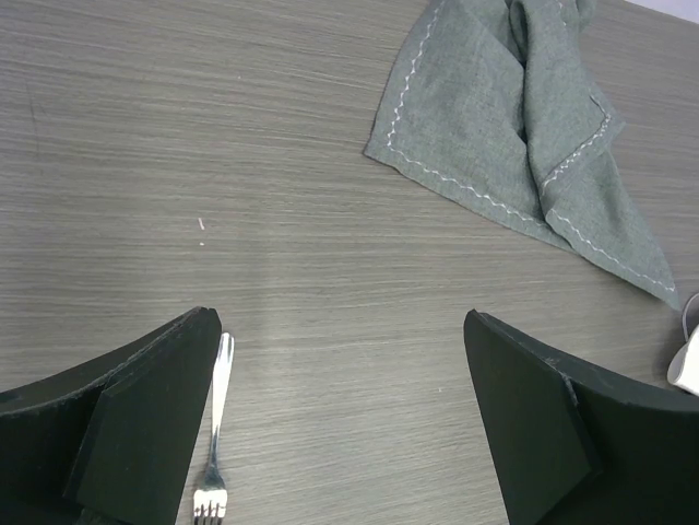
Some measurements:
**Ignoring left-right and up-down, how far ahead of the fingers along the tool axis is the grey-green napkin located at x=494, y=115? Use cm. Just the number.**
34.5

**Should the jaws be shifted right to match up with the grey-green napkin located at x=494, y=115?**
yes

